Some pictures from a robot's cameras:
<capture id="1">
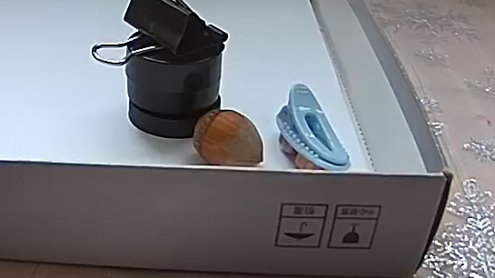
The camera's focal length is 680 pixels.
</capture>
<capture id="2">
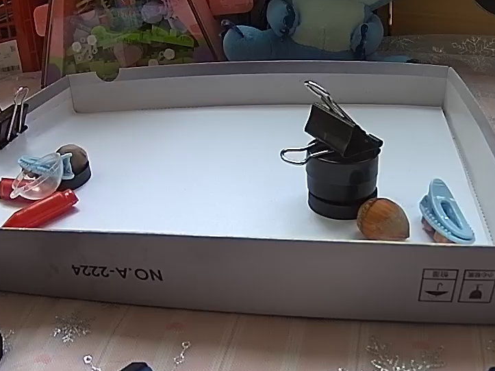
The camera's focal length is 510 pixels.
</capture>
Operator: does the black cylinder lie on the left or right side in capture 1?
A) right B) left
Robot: B) left
